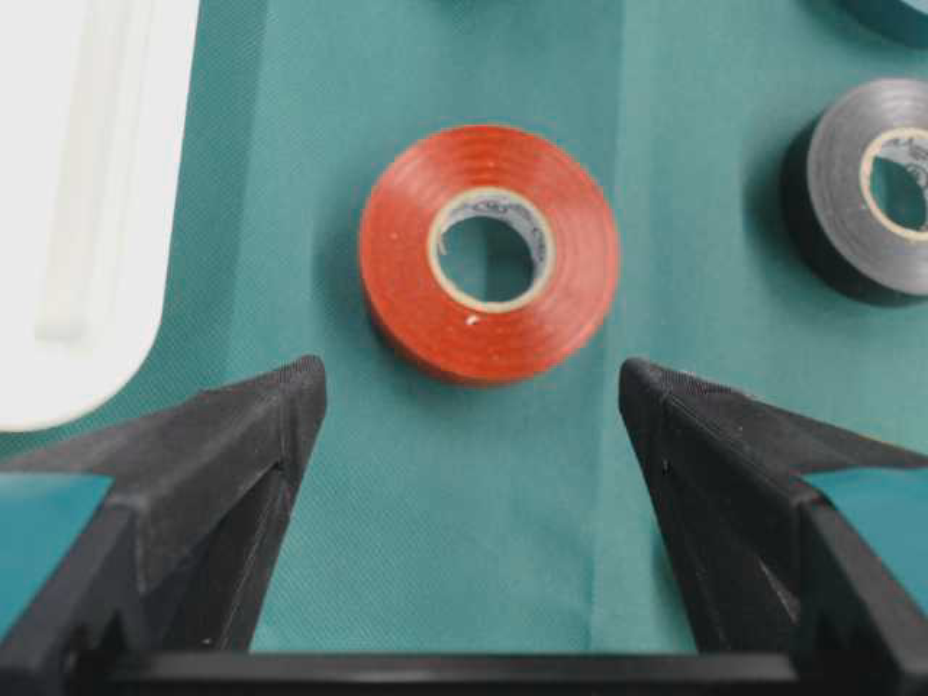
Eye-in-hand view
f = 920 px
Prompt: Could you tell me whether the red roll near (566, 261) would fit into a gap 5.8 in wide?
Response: yes

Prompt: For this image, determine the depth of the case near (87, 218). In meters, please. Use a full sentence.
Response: The camera is separated from the case near (87, 218) by 0.261 m.

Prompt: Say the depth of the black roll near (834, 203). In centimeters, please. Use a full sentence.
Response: The distance from the camera to the black roll near (834, 203) is 28.0 cm.

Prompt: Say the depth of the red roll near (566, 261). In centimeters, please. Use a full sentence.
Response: The red roll near (566, 261) sits 26.4 cm from the camera.

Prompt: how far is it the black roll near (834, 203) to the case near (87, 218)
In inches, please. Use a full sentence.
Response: The distance separating the black roll near (834, 203) and the case near (87, 218) is roughly 8.7 in.

